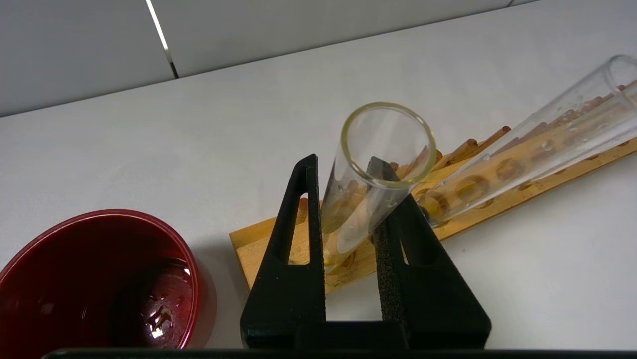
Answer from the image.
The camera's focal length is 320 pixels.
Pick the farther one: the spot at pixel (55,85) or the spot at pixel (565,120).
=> the spot at pixel (55,85)
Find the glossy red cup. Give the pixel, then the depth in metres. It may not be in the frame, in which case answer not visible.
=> (95,284), 0.18 m
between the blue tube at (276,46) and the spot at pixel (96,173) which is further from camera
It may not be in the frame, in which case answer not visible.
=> not visible
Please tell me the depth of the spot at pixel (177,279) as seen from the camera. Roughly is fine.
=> 0.21 m
